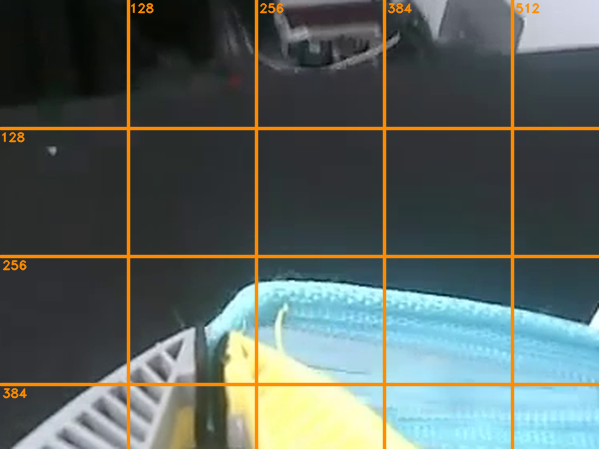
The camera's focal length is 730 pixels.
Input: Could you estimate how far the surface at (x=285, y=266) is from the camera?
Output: around 40.4 cm
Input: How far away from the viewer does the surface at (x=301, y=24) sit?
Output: around 176.4 cm
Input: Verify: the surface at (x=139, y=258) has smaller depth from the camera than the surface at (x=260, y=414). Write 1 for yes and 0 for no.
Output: 0
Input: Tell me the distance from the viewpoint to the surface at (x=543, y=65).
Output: around 56.0 cm
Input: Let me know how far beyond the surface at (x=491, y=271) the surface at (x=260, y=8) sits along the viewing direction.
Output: around 120.5 cm
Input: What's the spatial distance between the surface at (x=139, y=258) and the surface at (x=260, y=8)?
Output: around 131.3 cm
